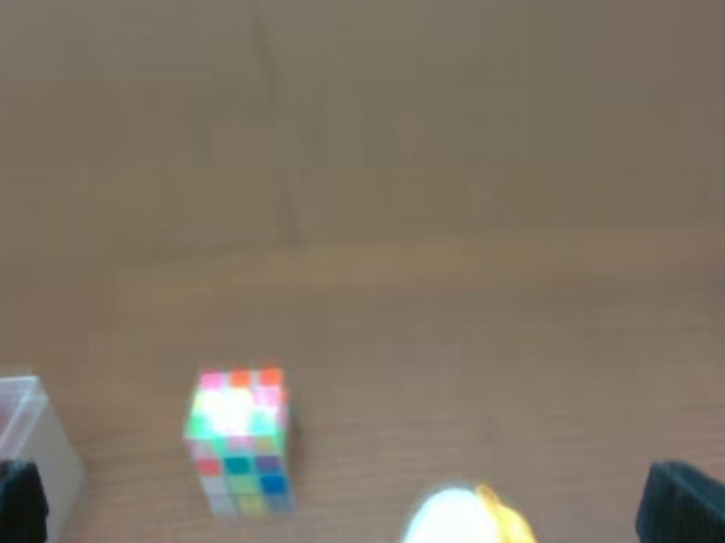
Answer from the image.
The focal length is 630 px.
gripper opening for the multicoloured puzzle cube @ [241, 410]: 0.058m
the multicoloured puzzle cube @ [241, 410] longest visible dimension: 0.089m
